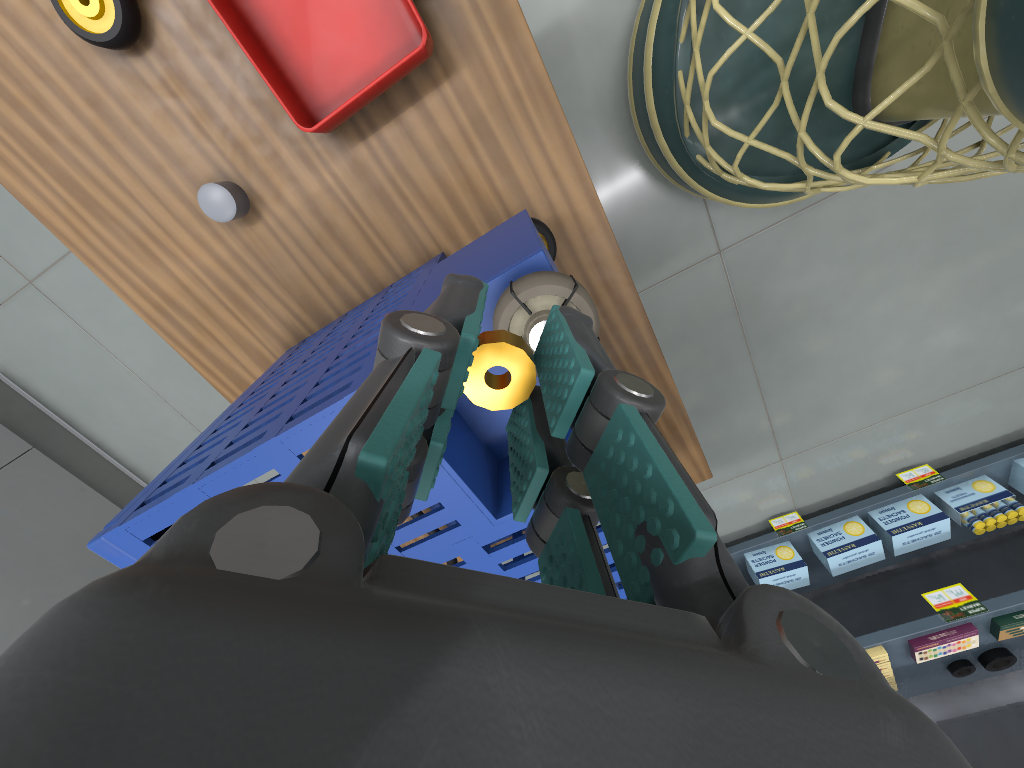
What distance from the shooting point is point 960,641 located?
3.696 feet

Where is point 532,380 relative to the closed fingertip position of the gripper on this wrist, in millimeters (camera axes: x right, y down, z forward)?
(11, -2, 6)

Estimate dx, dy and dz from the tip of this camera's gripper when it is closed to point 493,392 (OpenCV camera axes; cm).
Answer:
(-0.2, 0.2, 0.8)

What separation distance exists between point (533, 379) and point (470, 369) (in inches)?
0.80

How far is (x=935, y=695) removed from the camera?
4.307ft

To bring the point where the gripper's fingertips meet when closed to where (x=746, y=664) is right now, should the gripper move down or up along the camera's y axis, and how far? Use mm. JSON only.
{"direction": "down", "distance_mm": 26}

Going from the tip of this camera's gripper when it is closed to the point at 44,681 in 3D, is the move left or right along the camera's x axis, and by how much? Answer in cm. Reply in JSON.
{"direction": "left", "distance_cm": 2.1}

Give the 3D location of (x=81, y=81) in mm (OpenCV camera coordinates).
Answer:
(-374, -263, 368)

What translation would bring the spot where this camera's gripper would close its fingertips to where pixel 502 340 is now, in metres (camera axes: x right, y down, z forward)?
(0.001, -0.014, 0.000)

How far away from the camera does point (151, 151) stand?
395 millimetres

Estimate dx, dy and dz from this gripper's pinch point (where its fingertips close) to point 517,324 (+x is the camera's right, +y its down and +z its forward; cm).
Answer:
(0.7, -3.3, 9.8)

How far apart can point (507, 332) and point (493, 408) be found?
0.025m

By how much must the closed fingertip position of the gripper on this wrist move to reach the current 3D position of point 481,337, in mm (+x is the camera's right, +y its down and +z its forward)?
(-5, -16, 5)

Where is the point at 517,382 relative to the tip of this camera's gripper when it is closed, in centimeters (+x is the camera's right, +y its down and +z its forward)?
(0.6, -0.1, 0.6)

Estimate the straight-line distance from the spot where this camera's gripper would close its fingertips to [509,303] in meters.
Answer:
0.098

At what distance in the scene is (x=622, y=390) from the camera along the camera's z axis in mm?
89

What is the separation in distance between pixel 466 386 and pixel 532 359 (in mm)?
23

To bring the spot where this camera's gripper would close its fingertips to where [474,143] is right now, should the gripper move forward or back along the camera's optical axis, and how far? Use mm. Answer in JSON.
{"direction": "forward", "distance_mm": 269}

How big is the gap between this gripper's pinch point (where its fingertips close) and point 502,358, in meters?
0.009

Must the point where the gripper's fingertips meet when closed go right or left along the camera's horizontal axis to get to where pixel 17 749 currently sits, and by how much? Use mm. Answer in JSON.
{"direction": "left", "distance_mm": 20}
